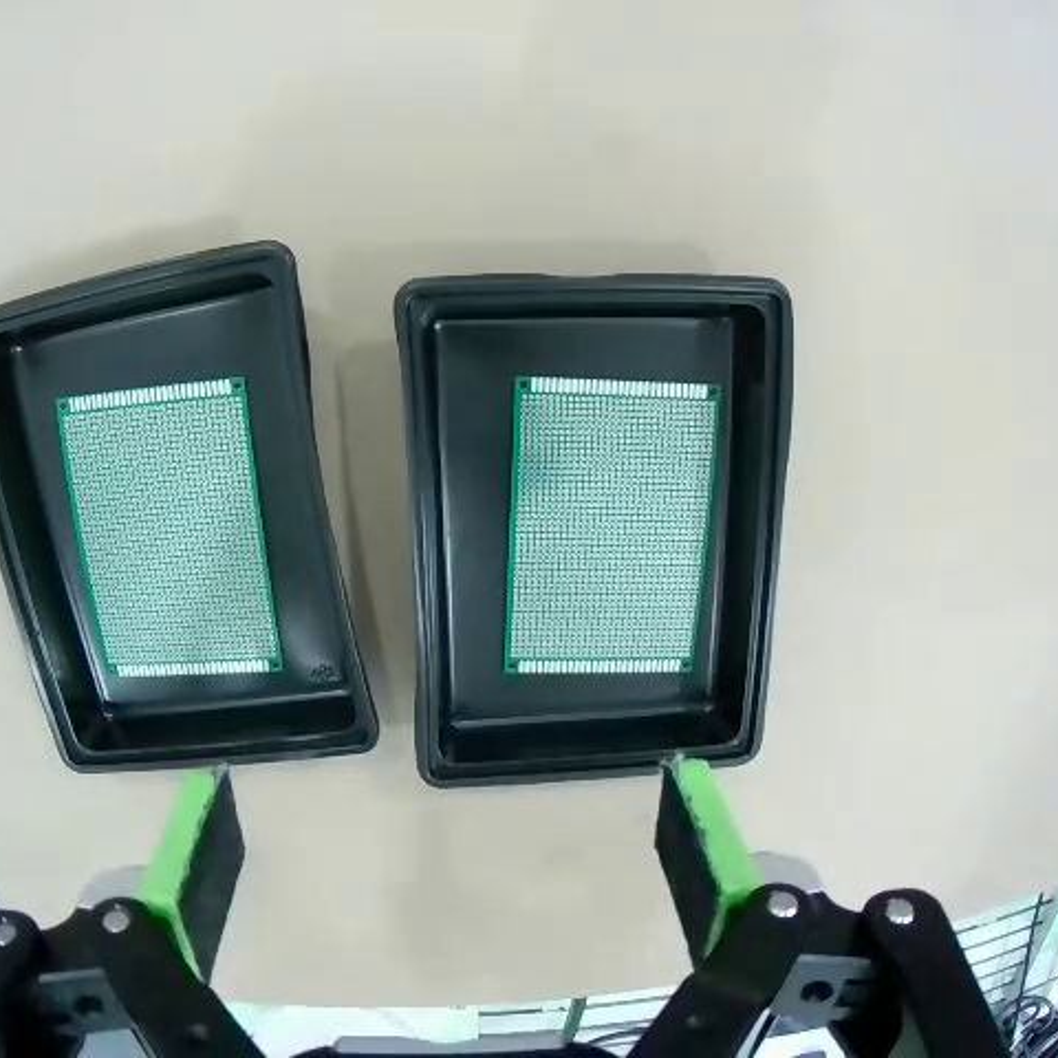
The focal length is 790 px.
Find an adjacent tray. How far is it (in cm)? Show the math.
Location: (488, 342)
Opposite edges: (418, 532), (779, 516)
Apparent span = √((779 - 418)² + (532 - 516)²) = 361 px
Actual span ≈ 13.2 cm
Depth = focal length · actual span / apparent span = 790 · 13.2 / 361 = 28.9 cm
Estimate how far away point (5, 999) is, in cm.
8.0
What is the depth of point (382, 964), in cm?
36.8
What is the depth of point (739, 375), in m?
0.283
